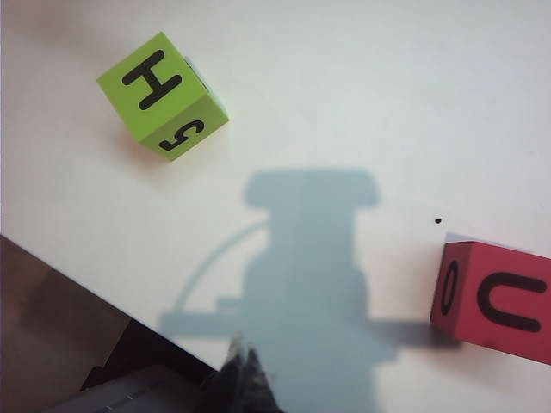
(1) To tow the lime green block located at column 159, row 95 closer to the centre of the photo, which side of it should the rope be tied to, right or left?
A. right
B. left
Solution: A
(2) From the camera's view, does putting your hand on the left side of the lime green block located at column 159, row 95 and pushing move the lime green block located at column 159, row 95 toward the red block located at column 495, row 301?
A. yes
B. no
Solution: A
